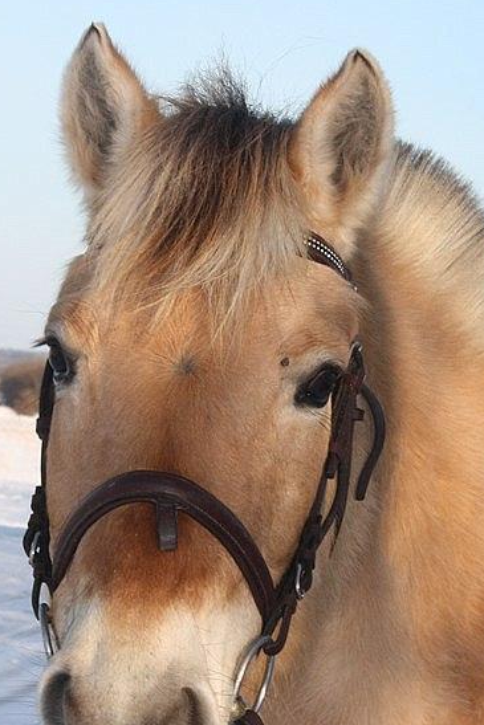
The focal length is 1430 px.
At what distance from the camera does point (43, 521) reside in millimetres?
2476

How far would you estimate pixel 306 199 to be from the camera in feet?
8.07

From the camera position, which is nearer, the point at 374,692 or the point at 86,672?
the point at 86,672

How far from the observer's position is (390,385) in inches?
102

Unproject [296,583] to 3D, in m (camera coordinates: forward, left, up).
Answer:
(2.21, -0.08, -0.34)

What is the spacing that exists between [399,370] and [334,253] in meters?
0.29

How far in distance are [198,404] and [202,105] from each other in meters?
0.67

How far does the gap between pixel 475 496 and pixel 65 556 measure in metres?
0.83

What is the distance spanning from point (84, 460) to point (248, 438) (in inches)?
10.2

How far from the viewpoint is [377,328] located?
2.61 m

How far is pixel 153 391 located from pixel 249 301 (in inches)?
8.6

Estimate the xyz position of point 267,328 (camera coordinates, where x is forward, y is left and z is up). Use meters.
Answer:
(2.28, -0.04, 0.05)

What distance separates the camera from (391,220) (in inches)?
113

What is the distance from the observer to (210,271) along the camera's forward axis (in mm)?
2259

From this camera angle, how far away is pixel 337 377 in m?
2.33

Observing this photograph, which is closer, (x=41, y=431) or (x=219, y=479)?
(x=219, y=479)

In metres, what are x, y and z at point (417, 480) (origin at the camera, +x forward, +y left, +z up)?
(2.55, -0.31, -0.21)

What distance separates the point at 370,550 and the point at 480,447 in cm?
33

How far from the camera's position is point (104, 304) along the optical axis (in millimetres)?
2297

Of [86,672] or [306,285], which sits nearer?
[86,672]

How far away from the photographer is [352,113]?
8.09ft
